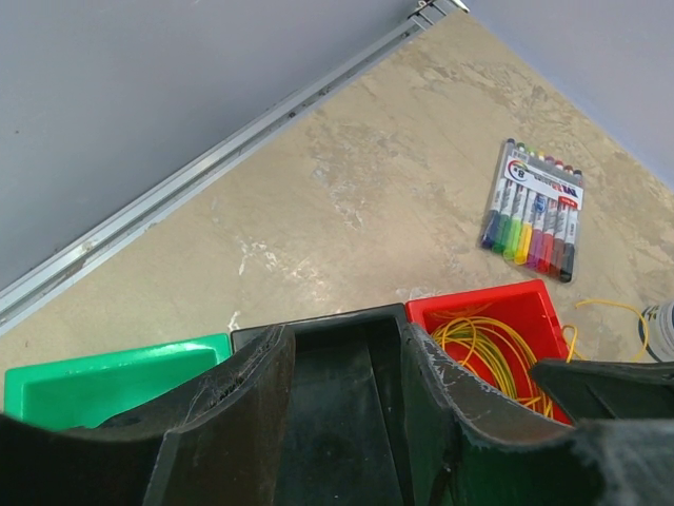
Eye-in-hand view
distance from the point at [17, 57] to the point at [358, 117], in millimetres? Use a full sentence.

A straight line from the point at [17, 57] to the point at [358, 117] would be 290 mm long.

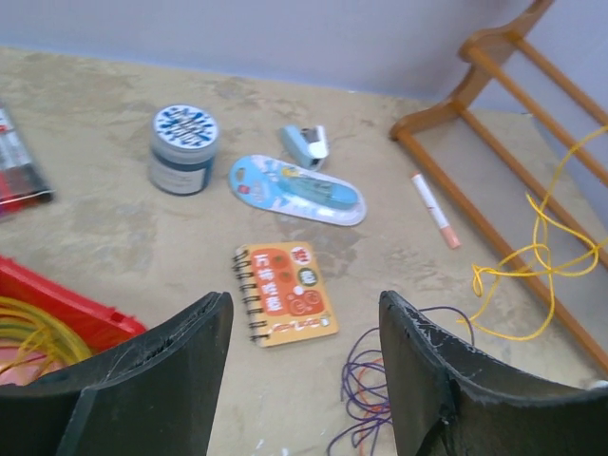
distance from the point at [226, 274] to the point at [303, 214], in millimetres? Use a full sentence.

A straight line from the point at [226, 274] to the point at [303, 214] would be 118 mm long.

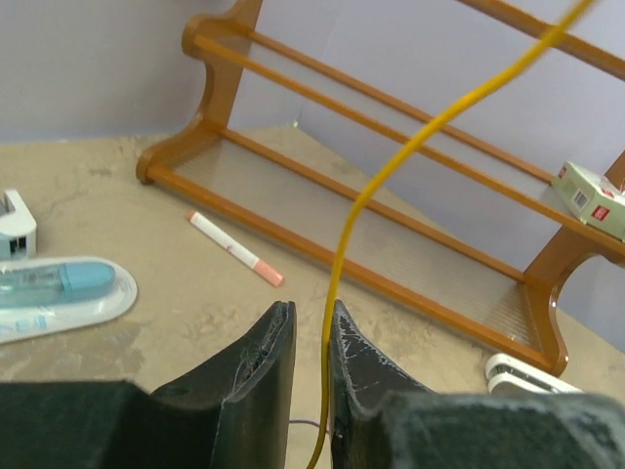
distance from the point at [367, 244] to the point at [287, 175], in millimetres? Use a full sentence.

A straight line from the point at [367, 244] to the point at [287, 175] would be 154 mm long.

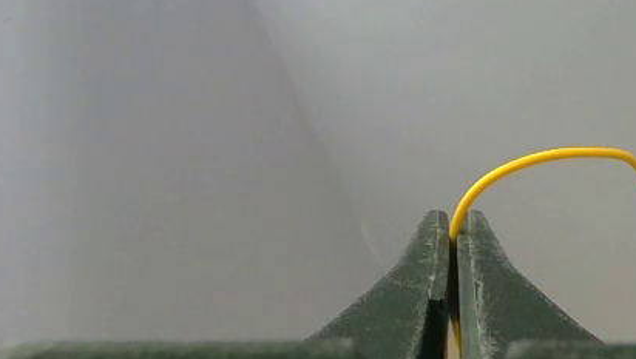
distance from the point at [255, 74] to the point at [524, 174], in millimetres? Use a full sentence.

A straight line from the point at [255, 74] to the point at [524, 174] would be 413 mm long.

